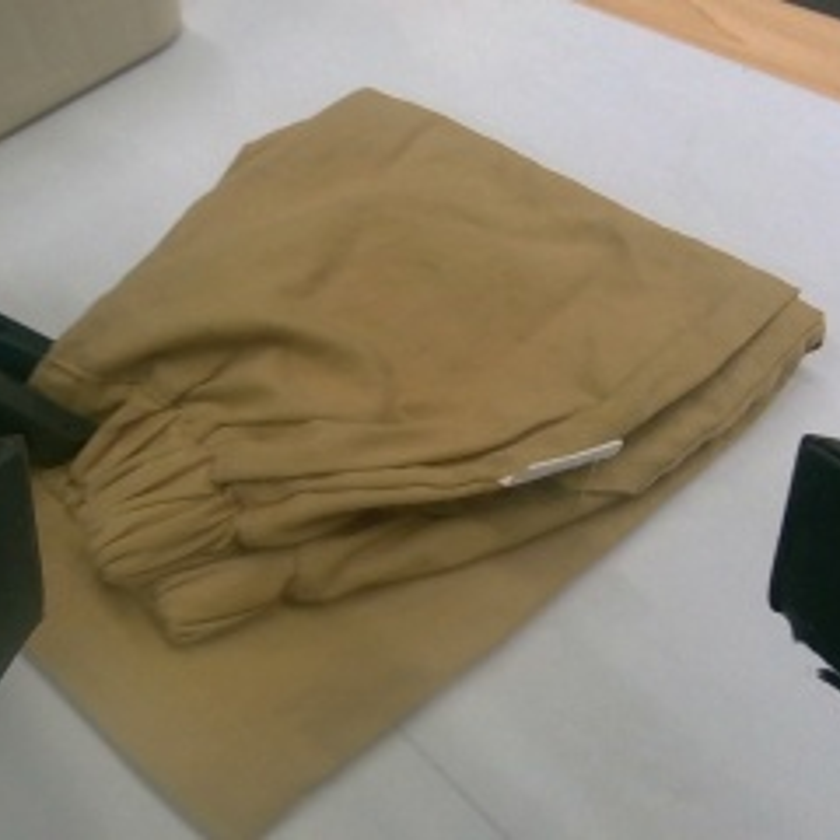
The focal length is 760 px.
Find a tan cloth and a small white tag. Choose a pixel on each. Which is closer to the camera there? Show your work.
Tan cloth: at (404, 323), depth ≈ 22.1 cm
Small white tag: at (607, 449), depth ≈ 18.7 cm
Depths: 18.7 < 22.1
Closer to the camera: small white tag
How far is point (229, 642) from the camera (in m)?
0.19
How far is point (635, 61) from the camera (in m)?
0.33
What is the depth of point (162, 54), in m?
0.36
